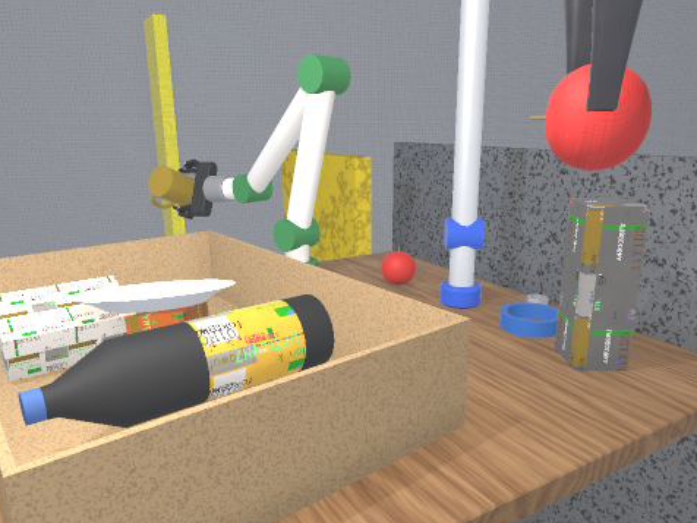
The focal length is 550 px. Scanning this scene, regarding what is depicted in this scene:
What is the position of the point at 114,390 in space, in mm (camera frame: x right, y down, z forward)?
(-211, 117, 500)

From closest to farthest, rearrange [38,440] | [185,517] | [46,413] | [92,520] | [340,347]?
[92,520] < [185,517] < [46,413] < [38,440] < [340,347]

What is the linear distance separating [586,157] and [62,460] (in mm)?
370

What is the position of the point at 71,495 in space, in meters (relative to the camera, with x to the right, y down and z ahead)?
(-0.168, 0.142, 0.333)

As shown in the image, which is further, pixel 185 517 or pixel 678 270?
pixel 678 270

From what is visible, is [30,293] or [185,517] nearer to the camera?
[185,517]

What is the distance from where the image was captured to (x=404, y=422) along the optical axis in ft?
1.69

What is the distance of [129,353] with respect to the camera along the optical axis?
0.52 meters

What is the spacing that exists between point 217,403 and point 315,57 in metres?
0.72

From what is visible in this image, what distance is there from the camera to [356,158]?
212.3cm

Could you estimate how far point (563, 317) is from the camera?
2.427 feet

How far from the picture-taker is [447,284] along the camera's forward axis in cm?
95.6

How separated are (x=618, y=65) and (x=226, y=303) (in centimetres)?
77.3

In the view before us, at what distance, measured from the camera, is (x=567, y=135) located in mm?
347

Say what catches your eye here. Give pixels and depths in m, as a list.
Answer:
- box (50, 327): 0.686 m
- mug (170, 186): 1.345 m
- plate (151, 292): 0.783 m

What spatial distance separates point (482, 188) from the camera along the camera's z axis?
107.5cm

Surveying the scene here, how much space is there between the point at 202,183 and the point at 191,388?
2.927 feet

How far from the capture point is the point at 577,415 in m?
0.59
